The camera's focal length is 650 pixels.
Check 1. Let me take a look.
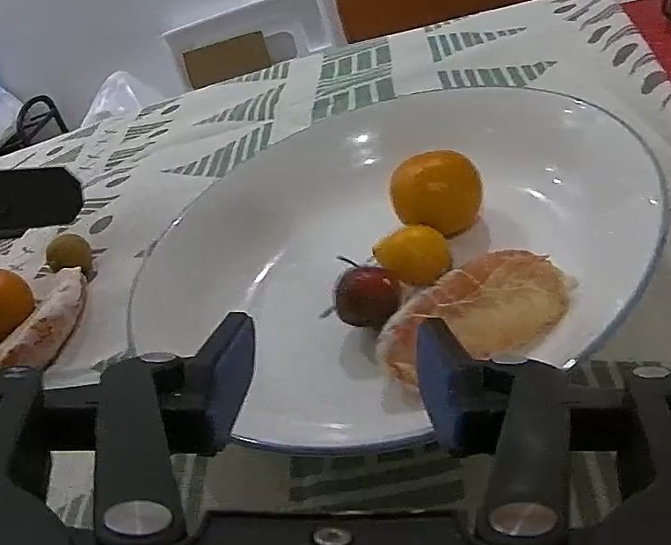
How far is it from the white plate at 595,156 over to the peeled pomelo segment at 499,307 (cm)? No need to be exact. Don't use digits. Eight centimetres.
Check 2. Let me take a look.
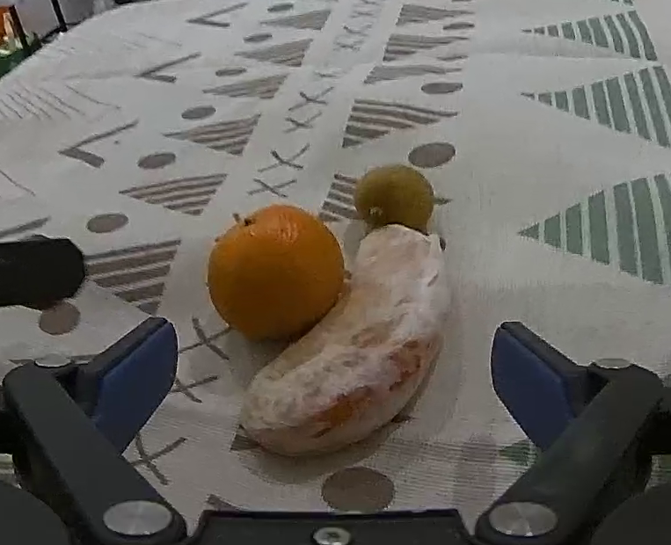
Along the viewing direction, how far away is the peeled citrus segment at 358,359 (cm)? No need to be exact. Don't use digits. Eighteen centimetres.
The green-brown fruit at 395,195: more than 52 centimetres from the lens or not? No.
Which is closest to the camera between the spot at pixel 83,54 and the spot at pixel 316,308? The spot at pixel 316,308.
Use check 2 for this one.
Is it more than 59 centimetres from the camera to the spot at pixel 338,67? No.
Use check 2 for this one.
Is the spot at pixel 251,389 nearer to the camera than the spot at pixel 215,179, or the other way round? The spot at pixel 251,389.
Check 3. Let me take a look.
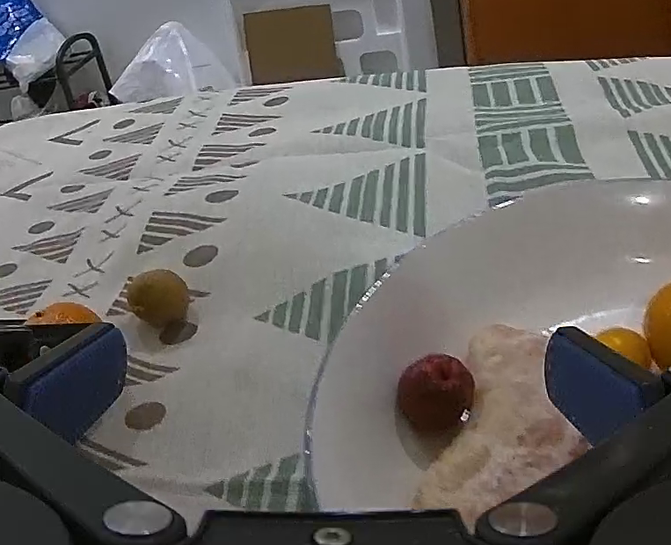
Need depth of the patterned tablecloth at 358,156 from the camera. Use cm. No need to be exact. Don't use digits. Thirty-seven centimetres.
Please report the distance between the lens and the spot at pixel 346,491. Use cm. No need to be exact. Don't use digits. Seventeen centimetres.
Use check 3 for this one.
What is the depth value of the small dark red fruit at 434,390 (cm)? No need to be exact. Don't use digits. Twenty centimetres.
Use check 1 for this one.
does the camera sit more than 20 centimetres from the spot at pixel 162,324 Yes.
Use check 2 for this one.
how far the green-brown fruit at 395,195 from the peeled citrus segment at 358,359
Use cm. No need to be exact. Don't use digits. Seven centimetres.
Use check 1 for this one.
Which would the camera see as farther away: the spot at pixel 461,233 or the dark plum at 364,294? The spot at pixel 461,233.
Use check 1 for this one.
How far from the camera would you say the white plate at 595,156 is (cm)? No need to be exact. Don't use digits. Twenty-four centimetres.
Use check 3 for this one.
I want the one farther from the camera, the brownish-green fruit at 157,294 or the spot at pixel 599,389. The brownish-green fruit at 157,294.
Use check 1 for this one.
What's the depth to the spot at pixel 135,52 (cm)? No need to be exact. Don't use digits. One hundred eighty centimetres.
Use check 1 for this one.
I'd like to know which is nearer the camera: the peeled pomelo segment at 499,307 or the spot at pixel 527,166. The peeled pomelo segment at 499,307.
